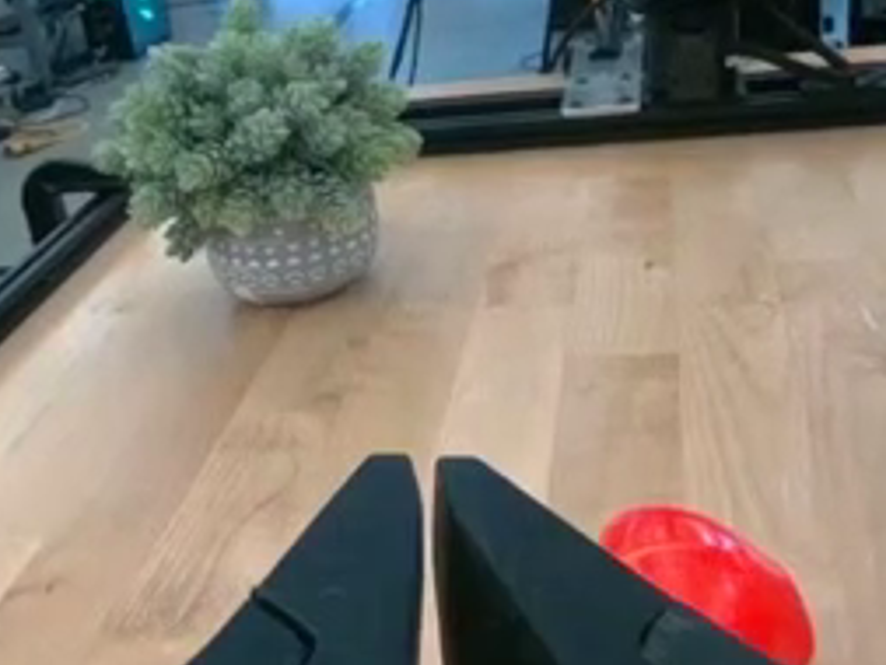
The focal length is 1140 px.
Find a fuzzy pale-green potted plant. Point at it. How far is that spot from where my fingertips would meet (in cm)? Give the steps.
Where the fingertips would meet: pixel (432, 517), depth ≈ 11.0 cm
Fuzzy pale-green potted plant: pixel (260, 138), depth ≈ 51.7 cm
Ahead = object depth − fingertip depth = 51.7 − 11.0 = 40.7 cm
Right of the fingertips ≈ -4.0 cm
Down from the fingertips ≈ -10.1 cm
Straight-line distance = √(ahead² + right² + down²) = √(40.7² + (-4.0)² + (-10.1)²) = 42.1 cm
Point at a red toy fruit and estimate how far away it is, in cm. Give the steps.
Position in the image: (663, 540)
Edge pixels: (622, 515), (810, 631)
Size in pixels = √((810 − 622)² + (631 − 515)²) = 221 px
Real size ≈ 5.7 cm
Distance = focal length × real size ÷ size in pixels = 1140 × 5.7 ÷ 221 = 29.4 cm
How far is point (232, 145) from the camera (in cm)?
52.2
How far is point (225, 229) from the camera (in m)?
0.54
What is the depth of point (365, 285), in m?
0.60
